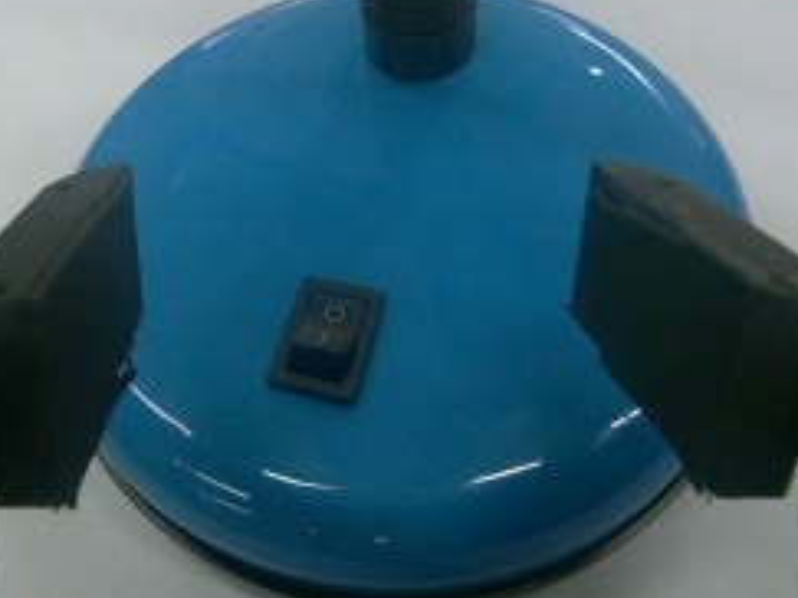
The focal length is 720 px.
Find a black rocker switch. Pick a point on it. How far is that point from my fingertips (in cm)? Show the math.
Where the fingertips would meet: at (364, 261), depth ≈ 11.2 cm
Black rocker switch: at (330, 330), depth ≈ 12.0 cm
Forward = object depth - fingertip depth = 12.0 - 11.2 = 0.8 cm
Right of the fingertips ≈ -0.5 cm
Down from the fingertips ≈ 1.2 cm
Straight-line distance = √(forward² + right² + down²) = √(0.8² + (-0.5)² + 1.2²) = 1.5 cm
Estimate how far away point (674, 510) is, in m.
0.123
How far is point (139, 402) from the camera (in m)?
0.122
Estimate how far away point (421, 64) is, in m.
0.151
